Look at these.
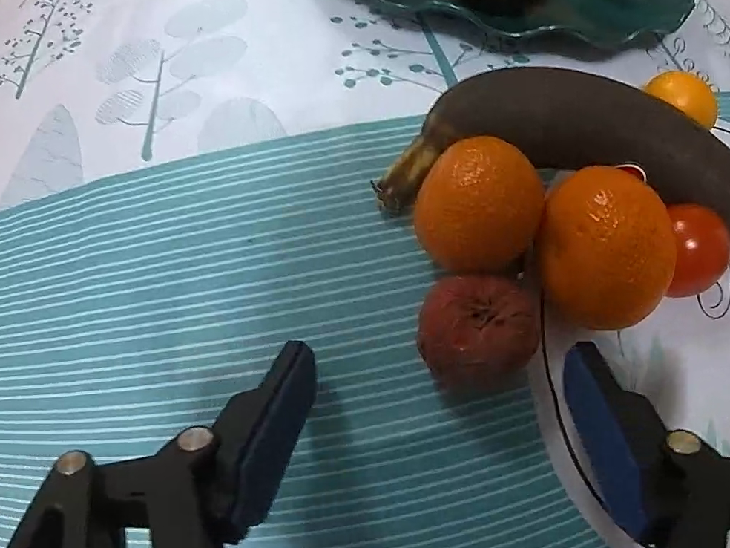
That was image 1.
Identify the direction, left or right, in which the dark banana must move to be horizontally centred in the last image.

left

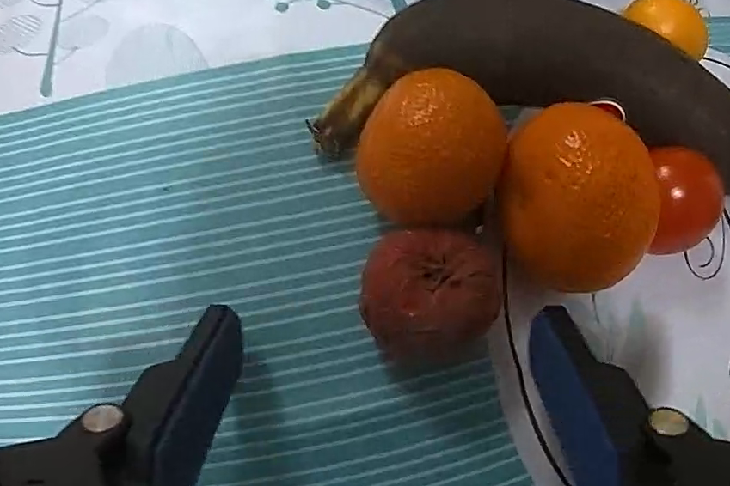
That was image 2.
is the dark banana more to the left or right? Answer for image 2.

right

